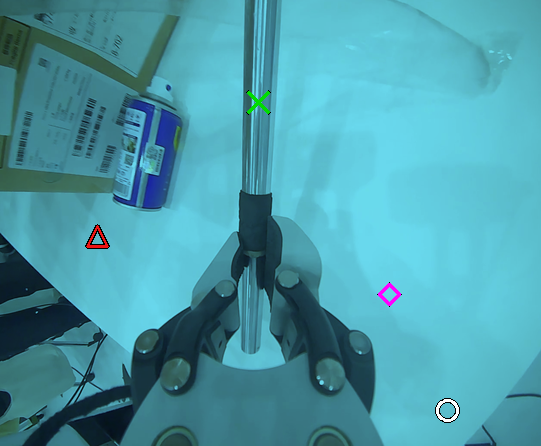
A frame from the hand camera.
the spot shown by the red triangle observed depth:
27.2 centimetres
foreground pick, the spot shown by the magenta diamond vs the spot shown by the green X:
The spot shown by the green X
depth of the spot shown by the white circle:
14.6 centimetres
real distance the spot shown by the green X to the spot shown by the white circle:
24.7 centimetres
